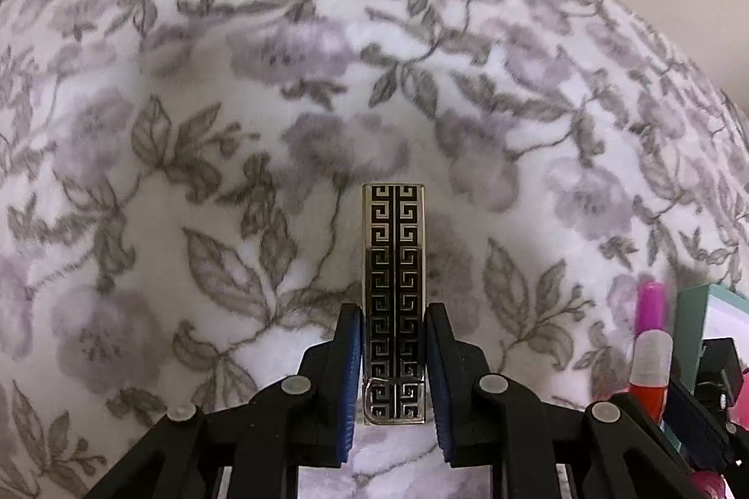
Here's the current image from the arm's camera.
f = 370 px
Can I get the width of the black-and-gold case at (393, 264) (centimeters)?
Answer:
2.0
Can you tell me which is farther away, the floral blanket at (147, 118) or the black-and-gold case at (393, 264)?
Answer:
floral blanket
